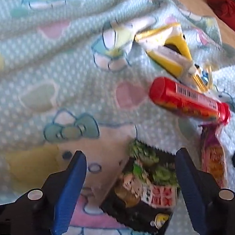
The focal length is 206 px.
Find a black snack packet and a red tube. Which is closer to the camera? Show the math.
Black snack packet: at (141, 194), depth: about 12.7 cm
Red tube: at (188, 101), depth: about 19.2 cm
Comparison: 12.7 < 19.2
Closer: black snack packet
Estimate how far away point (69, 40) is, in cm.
19.0
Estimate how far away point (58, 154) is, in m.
0.125
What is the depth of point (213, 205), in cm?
6.8
